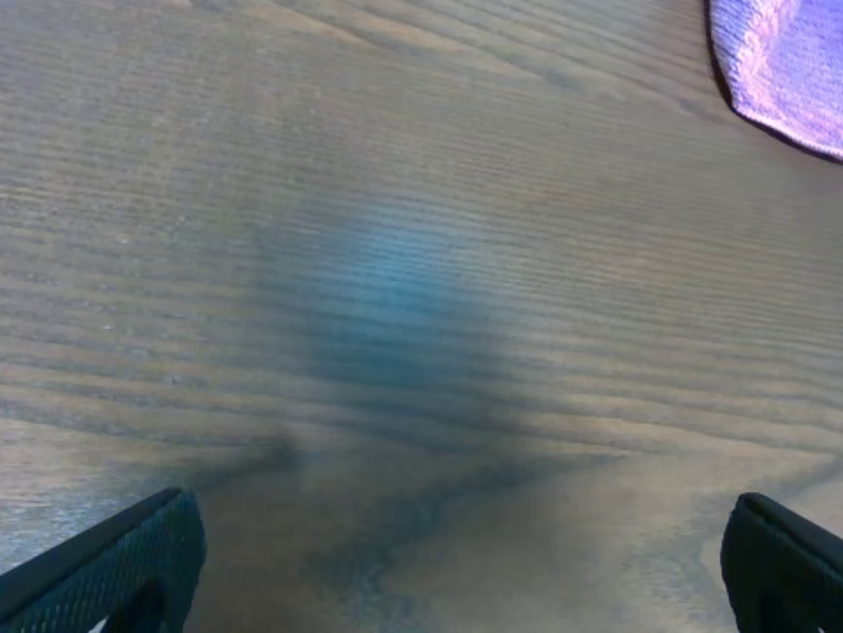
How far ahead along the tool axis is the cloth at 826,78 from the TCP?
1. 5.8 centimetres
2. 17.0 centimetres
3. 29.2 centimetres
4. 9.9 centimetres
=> 3. 29.2 centimetres
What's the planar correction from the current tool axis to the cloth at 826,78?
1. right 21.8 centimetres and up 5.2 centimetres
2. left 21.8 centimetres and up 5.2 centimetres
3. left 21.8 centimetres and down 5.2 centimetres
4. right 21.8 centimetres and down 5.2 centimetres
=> 1. right 21.8 centimetres and up 5.2 centimetres
